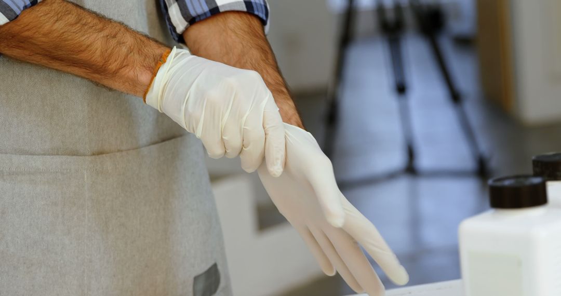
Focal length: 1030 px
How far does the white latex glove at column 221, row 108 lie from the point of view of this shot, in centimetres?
113.2 centimetres.

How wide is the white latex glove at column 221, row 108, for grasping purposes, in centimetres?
Close to 9.2 centimetres.

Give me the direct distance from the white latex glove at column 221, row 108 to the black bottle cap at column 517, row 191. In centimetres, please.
Looks like 37.7 centimetres.

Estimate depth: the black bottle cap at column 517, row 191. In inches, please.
It's roughly 34.5 inches from the lens.

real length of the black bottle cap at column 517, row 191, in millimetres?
Roughly 48 millimetres at its longest.

